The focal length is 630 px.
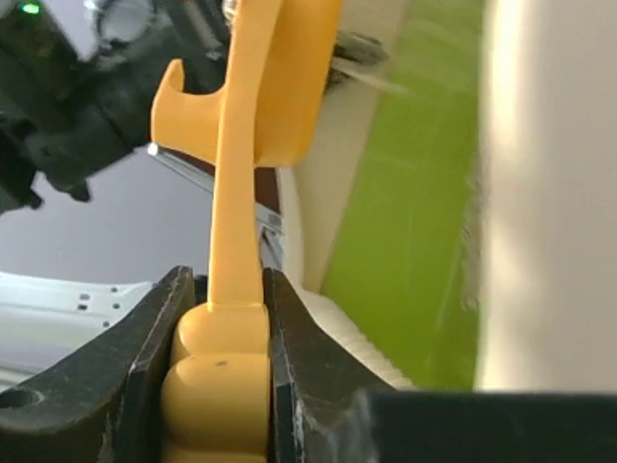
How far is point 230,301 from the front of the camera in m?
0.114

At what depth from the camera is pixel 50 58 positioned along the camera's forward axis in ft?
1.014

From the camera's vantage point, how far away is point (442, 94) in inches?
14.78

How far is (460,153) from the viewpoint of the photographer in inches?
15.19

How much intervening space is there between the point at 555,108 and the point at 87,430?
0.110 meters

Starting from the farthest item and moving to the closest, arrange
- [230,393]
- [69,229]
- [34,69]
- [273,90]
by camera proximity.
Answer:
[69,229] → [34,69] → [273,90] → [230,393]

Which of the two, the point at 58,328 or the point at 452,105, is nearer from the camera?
the point at 452,105

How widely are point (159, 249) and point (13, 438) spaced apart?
0.847m

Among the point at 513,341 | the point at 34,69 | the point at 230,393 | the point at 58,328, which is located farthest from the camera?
the point at 58,328

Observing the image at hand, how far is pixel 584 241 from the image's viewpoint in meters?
0.133

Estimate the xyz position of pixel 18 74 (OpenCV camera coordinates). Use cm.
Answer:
(-14.4, -7.8, 29.8)

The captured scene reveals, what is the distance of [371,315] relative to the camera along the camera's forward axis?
0.387m

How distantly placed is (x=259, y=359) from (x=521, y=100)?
3.05 inches

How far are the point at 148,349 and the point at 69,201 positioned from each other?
2.544 ft

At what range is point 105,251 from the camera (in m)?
0.847

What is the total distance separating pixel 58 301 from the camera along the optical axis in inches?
21.41

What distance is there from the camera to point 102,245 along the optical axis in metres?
0.843

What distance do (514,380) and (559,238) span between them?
0.034 meters

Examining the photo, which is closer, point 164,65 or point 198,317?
point 198,317

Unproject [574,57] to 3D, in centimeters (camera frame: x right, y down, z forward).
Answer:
(5.3, -3.5, 13.0)

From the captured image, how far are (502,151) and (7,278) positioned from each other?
0.519 metres

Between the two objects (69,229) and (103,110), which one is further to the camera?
(69,229)

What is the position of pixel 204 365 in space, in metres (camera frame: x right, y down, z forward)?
(-0.016, 0.021, 0.100)
